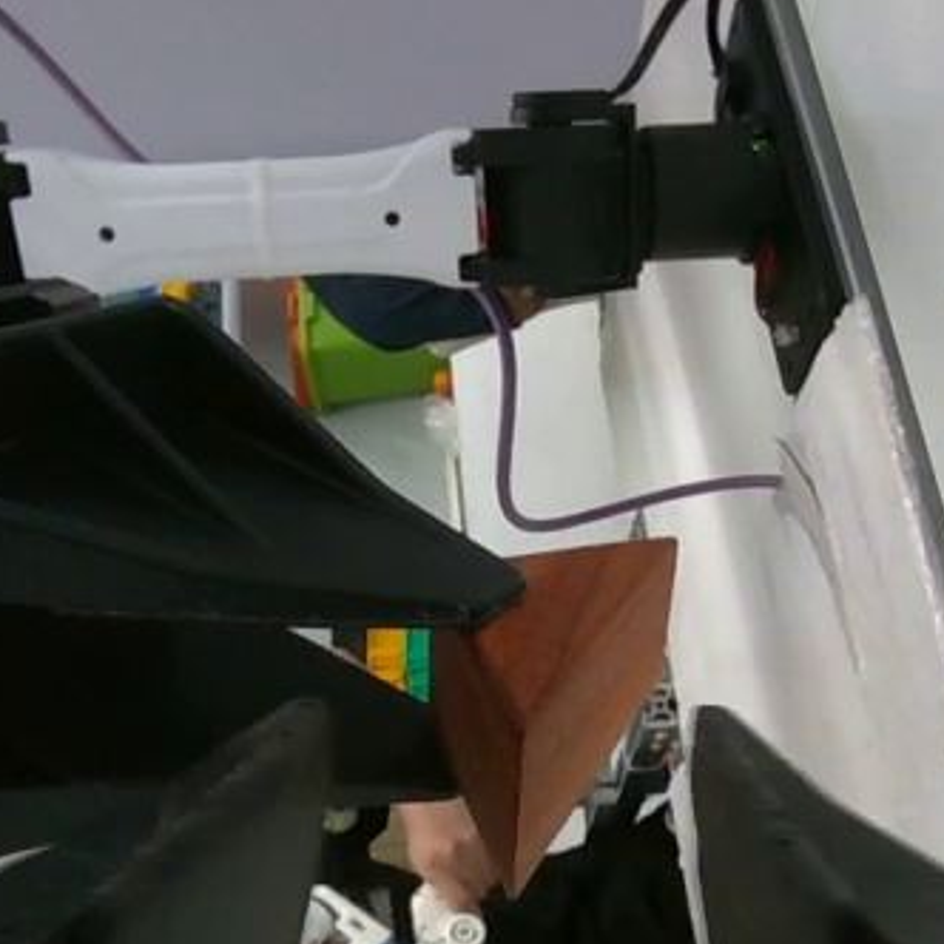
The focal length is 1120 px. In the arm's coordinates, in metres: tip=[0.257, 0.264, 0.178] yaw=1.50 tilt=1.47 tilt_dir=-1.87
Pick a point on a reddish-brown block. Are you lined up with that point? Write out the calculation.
Reddish-brown block: pixel (535, 695)
Where the gripper would land if lowered vertically: (543, 718)
Error right in the image ~ -0.004 m
Error up in the image ~ 0.000 m
Image right, in the arm's axes = (cos(yaw), sin(yaw)) = (cos(1.50), sin(1.50)) = (0.071, 0.997)
Image up, in the arm's axes = (-sin(yaw), cos(yaw)) = (-0.997, 0.071)
Move = error right * image right + error up * image up = -0.004 * (0.071, 0.997) + 0.000 * (-0.997, 0.071) = (0.000, -0.004) m
Target = tip + move = (0.257, 0.264) + (0.000, -0.004) = (0.257, 0.260) m
Length of the move = sqrt(0.000**2 + (-0.004)**2) = 0.004 m
Lined up (within 0.02 m)? 0.004 < 0.02, so yes
